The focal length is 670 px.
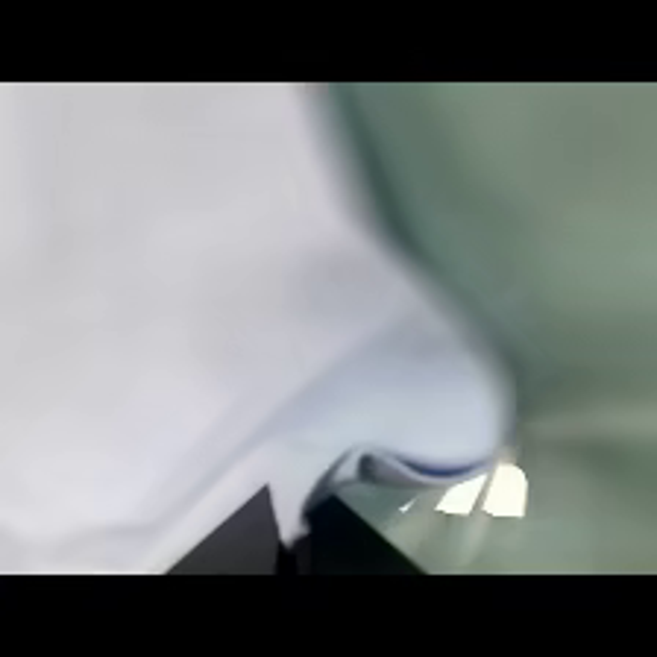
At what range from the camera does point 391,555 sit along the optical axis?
0.455 feet

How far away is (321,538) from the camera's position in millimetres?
150

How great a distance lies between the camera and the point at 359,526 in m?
0.155
